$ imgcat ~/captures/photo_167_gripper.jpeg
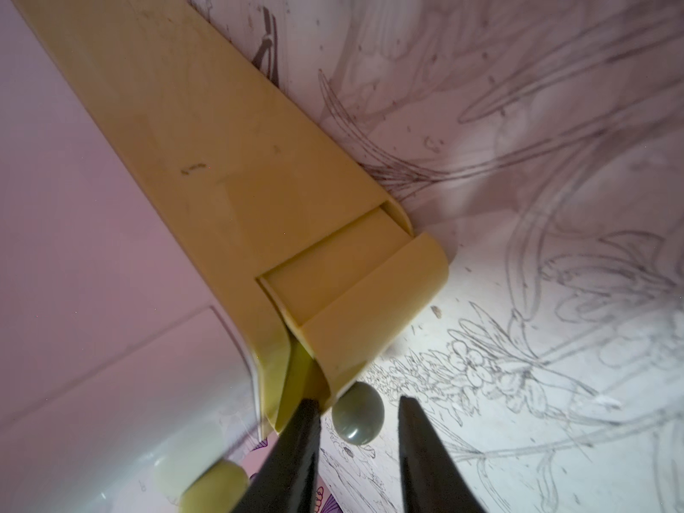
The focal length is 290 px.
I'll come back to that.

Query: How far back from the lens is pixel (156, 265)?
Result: Pixel (156, 265) lies at roughly 3.1 inches from the camera.
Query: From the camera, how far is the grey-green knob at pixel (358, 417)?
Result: The grey-green knob at pixel (358, 417) sits 5.6 inches from the camera.
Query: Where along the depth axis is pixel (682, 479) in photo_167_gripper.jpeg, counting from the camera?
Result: The camera is separated from pixel (682, 479) in photo_167_gripper.jpeg by 3.2 inches.
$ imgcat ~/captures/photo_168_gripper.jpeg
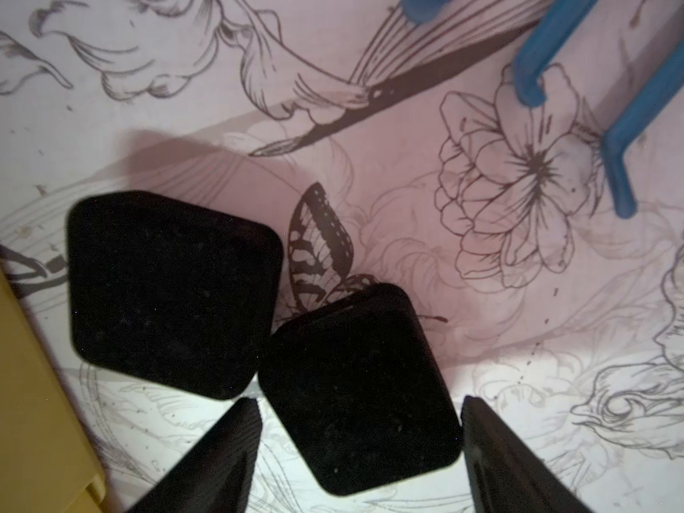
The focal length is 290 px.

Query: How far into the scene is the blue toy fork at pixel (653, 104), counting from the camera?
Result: From the lens, the blue toy fork at pixel (653, 104) is about 2.8 inches away.
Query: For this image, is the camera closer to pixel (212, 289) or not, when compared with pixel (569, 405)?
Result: yes
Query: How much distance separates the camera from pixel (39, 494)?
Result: Pixel (39, 494) is at a depth of 4.8 inches.
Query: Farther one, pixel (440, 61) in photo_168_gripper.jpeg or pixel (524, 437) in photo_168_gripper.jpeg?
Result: As for pixel (440, 61) in photo_168_gripper.jpeg and pixel (524, 437) in photo_168_gripper.jpeg, the farther away is pixel (524, 437) in photo_168_gripper.jpeg.
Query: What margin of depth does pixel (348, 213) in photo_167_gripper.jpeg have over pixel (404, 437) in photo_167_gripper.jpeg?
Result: Taking pixel (404, 437) in photo_167_gripper.jpeg as the reference, pixel (348, 213) in photo_167_gripper.jpeg is farther away by 0.8 inches.
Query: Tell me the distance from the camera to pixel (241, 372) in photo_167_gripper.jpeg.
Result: The distance from the camera to pixel (241, 372) in photo_167_gripper.jpeg comes out to 3.0 inches.
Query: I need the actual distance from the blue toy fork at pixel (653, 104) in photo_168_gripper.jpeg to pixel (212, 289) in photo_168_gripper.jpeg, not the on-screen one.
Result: Between the blue toy fork at pixel (653, 104) in photo_168_gripper.jpeg and pixel (212, 289) in photo_168_gripper.jpeg, the distance is 5.1 inches.
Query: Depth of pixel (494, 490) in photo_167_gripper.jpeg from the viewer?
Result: The distance from the camera to pixel (494, 490) in photo_167_gripper.jpeg is 6.2 inches.
